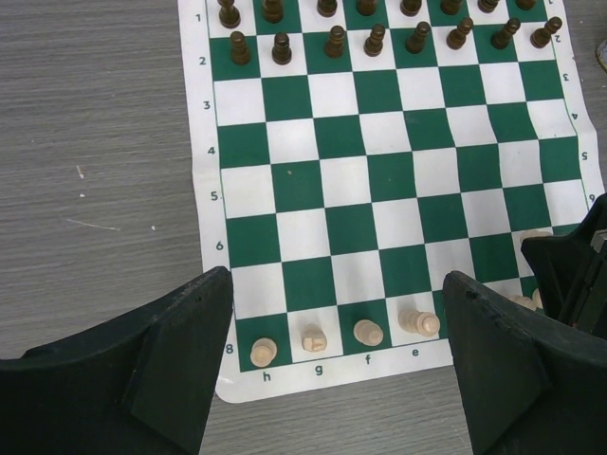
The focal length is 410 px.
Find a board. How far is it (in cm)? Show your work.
Pixel: (383, 163)
Edges: (197, 202), (596, 158)
Size in the image = sqrt((596 - 197)^2 + (202 - 158)^2) = 401 px
Actual size: about 33.1 cm
Distance from the camera = focal length * actual size / size in the image = 410 * 33.1 / 401 = 33.8 cm
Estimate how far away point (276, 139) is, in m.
0.316
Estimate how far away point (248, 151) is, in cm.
31.2
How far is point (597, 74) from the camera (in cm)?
36.5
